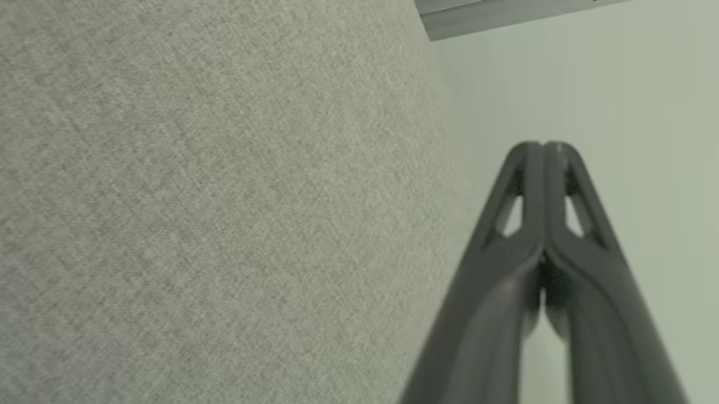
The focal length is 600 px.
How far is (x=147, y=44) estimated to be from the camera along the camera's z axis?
0.195 m

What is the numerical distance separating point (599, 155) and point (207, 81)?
710 millimetres

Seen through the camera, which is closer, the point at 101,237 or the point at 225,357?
the point at 101,237

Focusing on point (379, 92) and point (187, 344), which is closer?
point (187, 344)

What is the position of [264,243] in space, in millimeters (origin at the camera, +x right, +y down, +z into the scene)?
(-32, 14, 229)

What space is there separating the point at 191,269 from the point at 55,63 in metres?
0.069

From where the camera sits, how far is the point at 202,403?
0.203 meters

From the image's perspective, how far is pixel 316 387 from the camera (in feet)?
0.802

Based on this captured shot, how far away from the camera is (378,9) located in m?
0.326

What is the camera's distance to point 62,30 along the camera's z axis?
0.569ft

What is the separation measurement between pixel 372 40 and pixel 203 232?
150 mm

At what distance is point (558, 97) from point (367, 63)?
539 mm

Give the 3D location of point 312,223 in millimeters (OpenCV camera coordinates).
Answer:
(-17, 8, 252)

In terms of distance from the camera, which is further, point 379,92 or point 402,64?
point 402,64

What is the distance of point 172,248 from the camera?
0.649ft

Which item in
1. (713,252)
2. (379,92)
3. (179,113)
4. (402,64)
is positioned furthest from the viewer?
(713,252)

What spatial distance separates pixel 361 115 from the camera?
293 mm

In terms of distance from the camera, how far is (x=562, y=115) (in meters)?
0.788

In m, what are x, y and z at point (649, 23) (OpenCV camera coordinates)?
(0.353, -0.220, 0.661)

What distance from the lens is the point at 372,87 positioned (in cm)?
30.5

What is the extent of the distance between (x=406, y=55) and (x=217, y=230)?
181 millimetres

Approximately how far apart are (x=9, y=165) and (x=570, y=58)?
0.688 metres

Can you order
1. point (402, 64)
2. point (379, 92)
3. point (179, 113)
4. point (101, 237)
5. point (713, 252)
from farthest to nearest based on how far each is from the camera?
point (713, 252) > point (402, 64) > point (379, 92) > point (179, 113) > point (101, 237)
